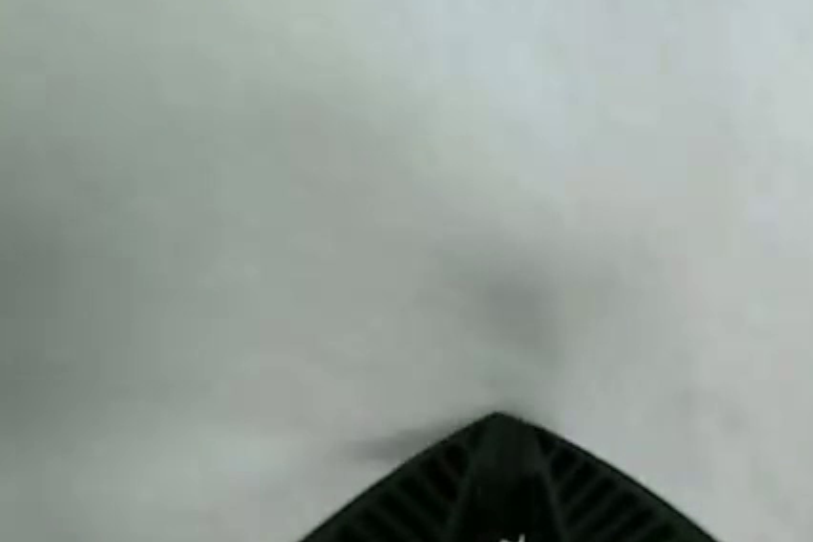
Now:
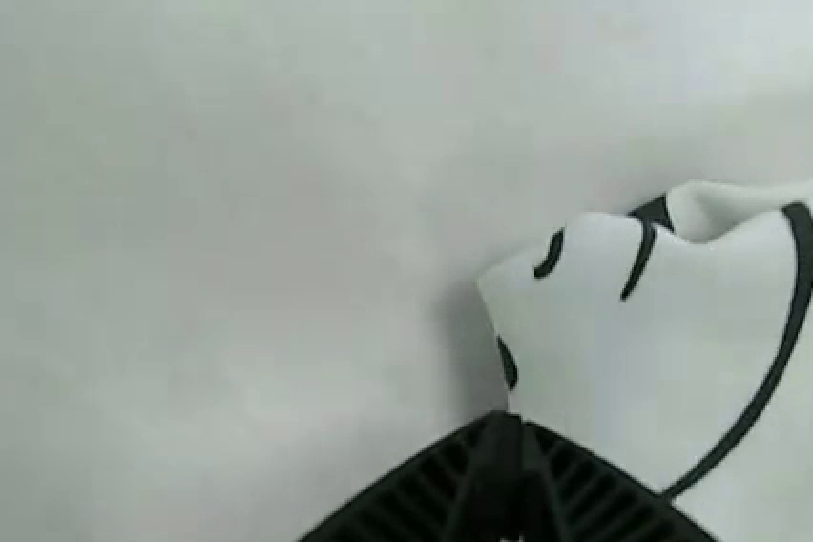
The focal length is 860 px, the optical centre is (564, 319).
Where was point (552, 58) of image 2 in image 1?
out of view
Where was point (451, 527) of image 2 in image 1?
on the gripper
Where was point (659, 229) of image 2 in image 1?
out of view
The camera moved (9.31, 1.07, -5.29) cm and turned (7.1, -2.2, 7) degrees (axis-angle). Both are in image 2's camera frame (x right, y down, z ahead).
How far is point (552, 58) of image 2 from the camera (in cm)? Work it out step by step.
Match in image 1: out of view, so can't triangulate
Estimated depth ≈ 14.9 cm
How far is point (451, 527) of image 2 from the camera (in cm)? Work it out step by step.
Match in image 1: it moves with the camera, so can't triangulate
Estimated depth ≈ 10.5 cm
